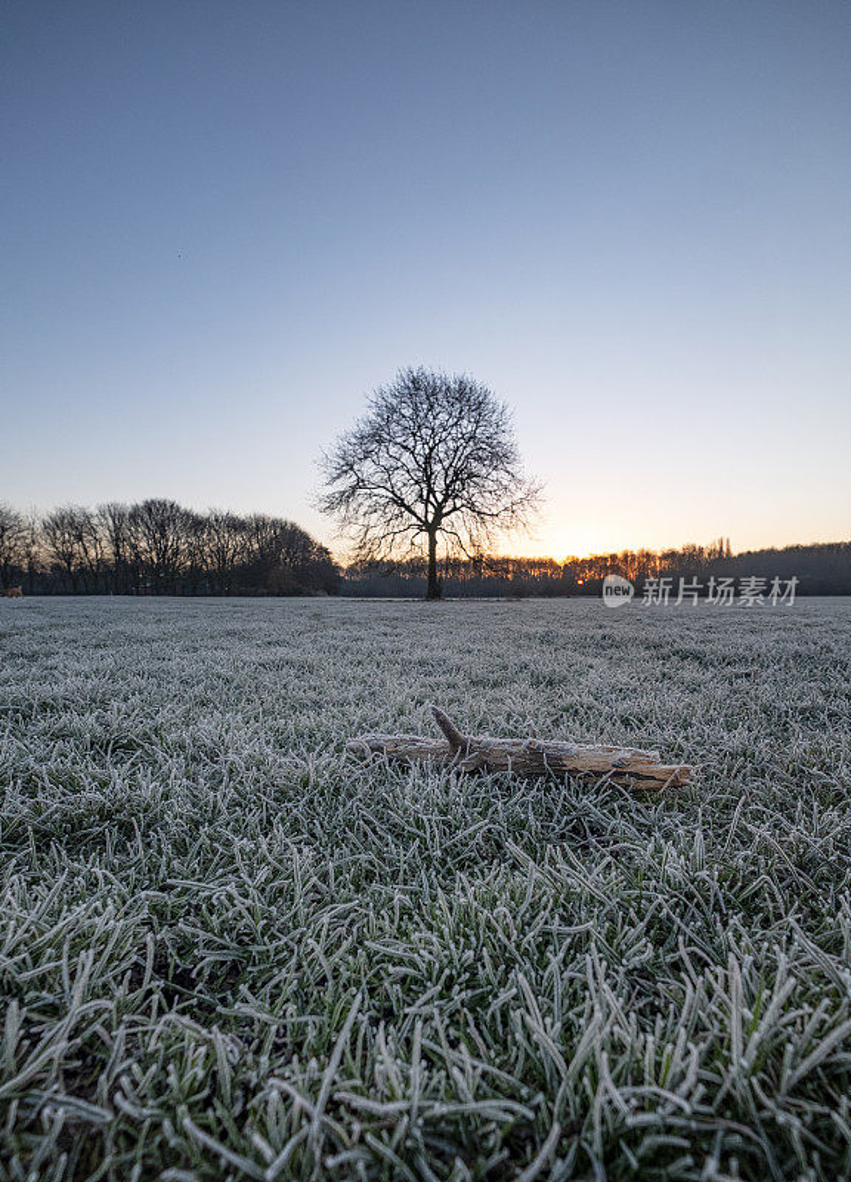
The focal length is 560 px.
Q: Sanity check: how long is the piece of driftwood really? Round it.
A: ~52 cm
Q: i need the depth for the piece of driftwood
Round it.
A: ~87 cm
